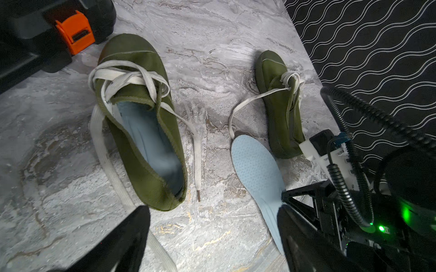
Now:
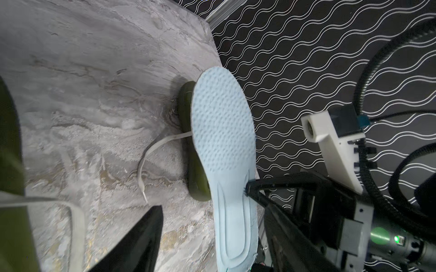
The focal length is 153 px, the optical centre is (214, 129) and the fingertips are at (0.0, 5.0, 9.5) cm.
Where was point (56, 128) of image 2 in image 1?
[181, 89]
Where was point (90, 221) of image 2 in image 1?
[202, 150]
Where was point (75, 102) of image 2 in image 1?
[188, 73]
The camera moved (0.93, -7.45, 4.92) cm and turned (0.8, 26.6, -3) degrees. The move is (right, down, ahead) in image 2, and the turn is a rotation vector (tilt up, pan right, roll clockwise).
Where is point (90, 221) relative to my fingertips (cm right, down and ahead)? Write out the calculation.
In image 1: (202, 150)
Lens distortion: small
Corrected for the turn = (202, 150) rotated by (-0.8, -26.6, 3) degrees = (120, 153)
Parallax in y = 153 − 221 = -68 px
Pixels from centre = 153 − 129 = 24 px
Depth = (focal length × move down − pixels from centre × move ahead) ÷ parallax = (153 × (-7.45) − 24 × 4.92) ÷ (-68) = (-1139.85 − 118.08) ÷ (-68) = -1257.93 ÷ (-68) = 18.5 cm
Right of the camera ≈ -15.0 cm
Down from the camera ≈ 10.5 cm
From the fingertips = (right, down, depth) − fingertips = (-15.0, 10.5, 18.5) − (0.0, 5.0, 9.5) = (-15.0, 5.5, 9.0) cm
Is that point where the fingertips would close? no
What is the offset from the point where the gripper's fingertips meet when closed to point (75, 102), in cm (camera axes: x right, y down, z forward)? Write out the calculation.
In image 1: (188, 73)
Lens distortion: small, but non-square pixels can throw off triangulation
Depth by eye ≈ 21.1 cm
Right of the camera ≈ -19.3 cm
Down from the camera ≈ -3.4 cm
From the fingertips = (right, down, depth) − fingertips = (-19.3, -3.4, 21.1) − (0.0, 5.0, 9.5) = (-19.3, -8.4, 11.6) cm
Is that point where the fingertips would close? no
